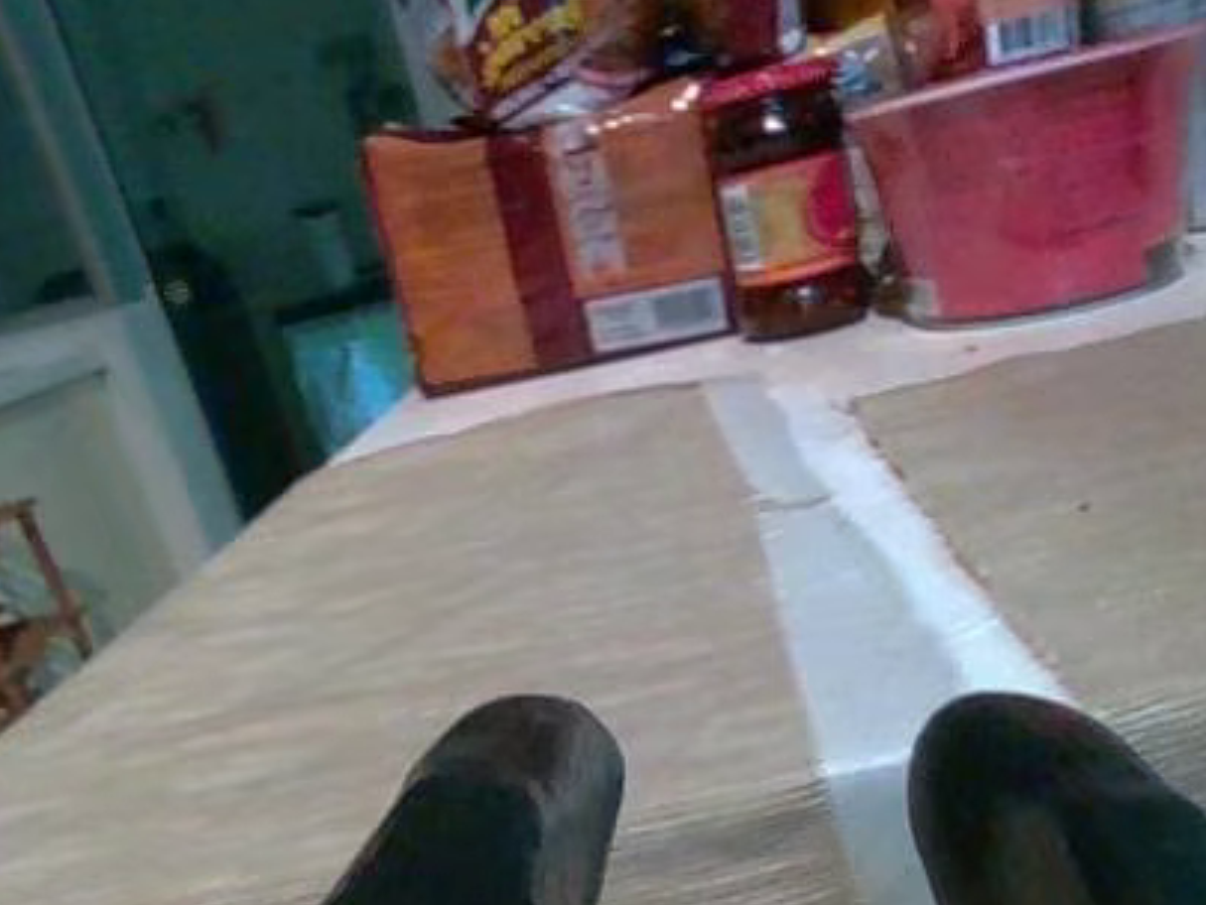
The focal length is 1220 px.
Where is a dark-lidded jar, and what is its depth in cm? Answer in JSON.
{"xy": [772, 123], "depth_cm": 49.2}
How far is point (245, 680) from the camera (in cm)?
26.6
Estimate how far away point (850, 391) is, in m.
0.392
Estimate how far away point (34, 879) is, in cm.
19.7
